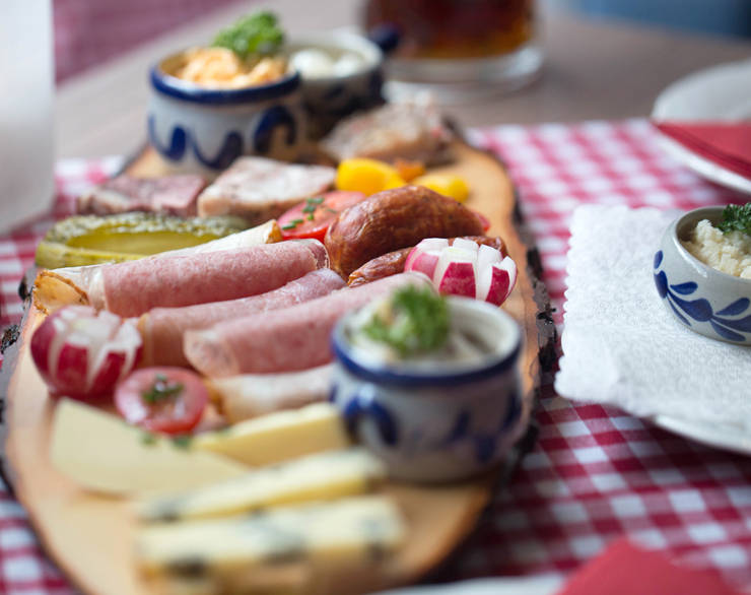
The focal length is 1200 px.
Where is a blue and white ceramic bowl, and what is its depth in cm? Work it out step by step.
Position in the image: (434, 401)
Edge pixels: (345, 417), (520, 385)
Apparent span = sqrt((520 - 345)^2 + (417 - 385)^2) = 178 px
Real span ≈ 6.0 cm
Distance from the camera = focal length * real span / apparent span = 1200 * 6.0 / 178 = 40.4 cm
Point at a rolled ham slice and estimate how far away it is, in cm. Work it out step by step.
Position in the image: (198, 276)
Edge pixels: (80, 292), (326, 258)
Apparent span = sqrt((326 - 80)^2 + (292 - 258)^2) = 248 px
Real span ≈ 10.4 cm
Distance from the camera = focal length * real span / apparent span = 1200 * 10.4 / 248 = 50.3 cm
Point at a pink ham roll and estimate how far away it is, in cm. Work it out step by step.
Position in the image: (282, 333)
Edge pixels: (193, 366), (428, 280)
Apparent span = sqrt((428 - 193)^2 + (366 - 280)^2) = 250 px
Real span ≈ 9.5 cm
Distance from the camera = focal length * real span / apparent span = 1200 * 9.5 / 250 = 45.6 cm
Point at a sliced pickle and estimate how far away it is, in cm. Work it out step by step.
Position in the image: (126, 237)
Edge pixels: (37, 249), (246, 224)
Apparent span = sqrt((246 - 37)^2 + (249 - 224)^2) = 210 px
Real span ≈ 9.8 cm
Distance from the camera = focal length * real span / apparent span = 1200 * 9.8 / 210 = 56.0 cm
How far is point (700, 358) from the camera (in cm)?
48.9
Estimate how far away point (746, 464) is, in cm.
46.1
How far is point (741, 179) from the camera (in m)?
0.649
